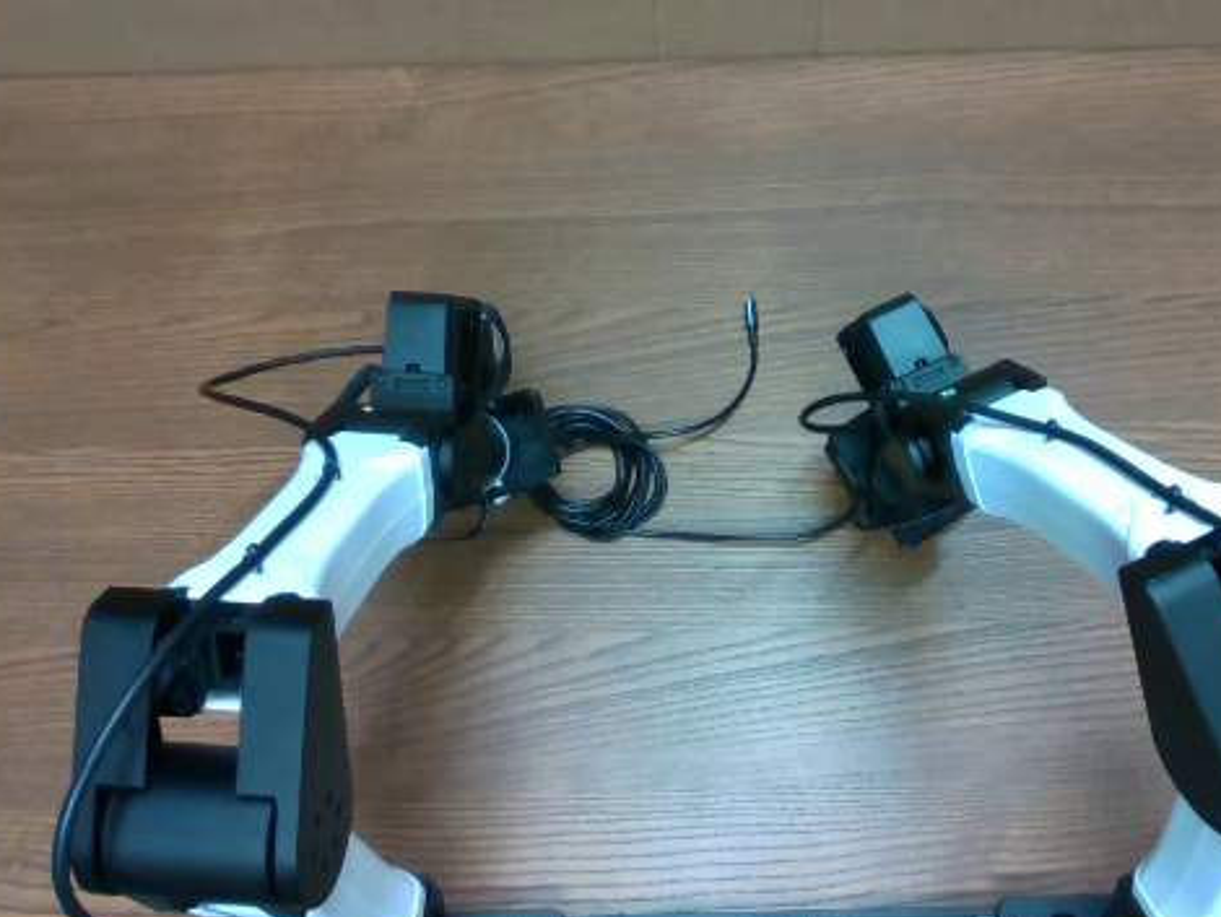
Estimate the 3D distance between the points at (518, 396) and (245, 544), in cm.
32.7
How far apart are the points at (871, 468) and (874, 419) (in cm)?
4.2
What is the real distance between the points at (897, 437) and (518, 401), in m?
0.283
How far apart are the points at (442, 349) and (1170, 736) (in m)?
0.452
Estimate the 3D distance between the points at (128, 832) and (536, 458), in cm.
41.4
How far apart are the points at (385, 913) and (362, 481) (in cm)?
24.0
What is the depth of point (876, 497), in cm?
84.5
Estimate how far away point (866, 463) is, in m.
0.849
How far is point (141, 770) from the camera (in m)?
0.453
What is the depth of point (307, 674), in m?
0.452
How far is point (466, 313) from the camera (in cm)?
73.7
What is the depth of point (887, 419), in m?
0.857
